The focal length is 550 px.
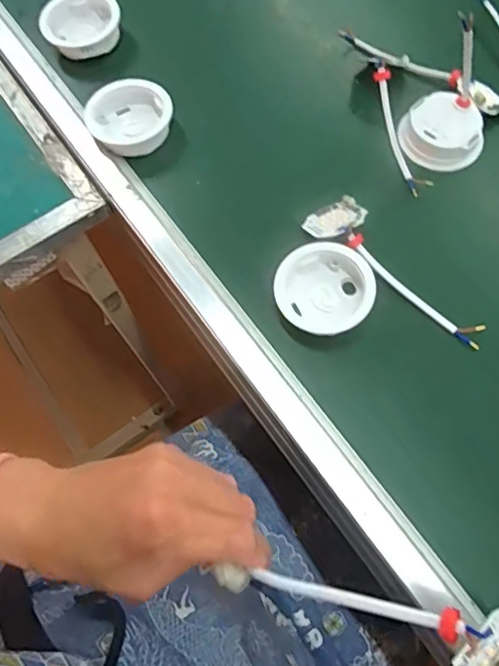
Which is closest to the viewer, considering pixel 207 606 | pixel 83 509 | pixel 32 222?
pixel 83 509

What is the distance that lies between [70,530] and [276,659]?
0.785 ft

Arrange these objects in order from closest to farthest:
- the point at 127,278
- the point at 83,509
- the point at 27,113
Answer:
the point at 83,509, the point at 27,113, the point at 127,278

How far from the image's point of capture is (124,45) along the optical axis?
534 millimetres

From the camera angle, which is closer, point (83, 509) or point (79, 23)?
point (83, 509)

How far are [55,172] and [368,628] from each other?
1.646 ft

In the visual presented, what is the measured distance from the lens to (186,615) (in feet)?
1.347

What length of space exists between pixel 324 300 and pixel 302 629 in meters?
0.287

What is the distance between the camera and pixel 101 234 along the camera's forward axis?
0.918 meters

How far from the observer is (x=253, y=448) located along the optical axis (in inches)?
23.01

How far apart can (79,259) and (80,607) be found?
1.025 ft

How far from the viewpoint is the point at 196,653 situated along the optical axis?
0.397 meters

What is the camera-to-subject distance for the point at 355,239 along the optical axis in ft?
1.346

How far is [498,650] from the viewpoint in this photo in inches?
8.91

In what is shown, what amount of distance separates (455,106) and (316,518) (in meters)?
0.405

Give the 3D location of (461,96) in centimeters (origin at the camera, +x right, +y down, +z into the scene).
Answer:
(18.1, -20.2, 45.6)

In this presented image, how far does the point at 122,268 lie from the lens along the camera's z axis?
3.227 ft

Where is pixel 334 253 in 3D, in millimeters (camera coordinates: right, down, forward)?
(65, -61, 412)

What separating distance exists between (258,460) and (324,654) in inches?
7.47

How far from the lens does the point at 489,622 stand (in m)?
0.222

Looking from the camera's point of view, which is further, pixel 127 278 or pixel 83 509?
pixel 127 278

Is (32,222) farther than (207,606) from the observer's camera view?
Yes

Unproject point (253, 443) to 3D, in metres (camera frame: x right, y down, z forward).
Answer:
(0.005, 0.118, 0.586)
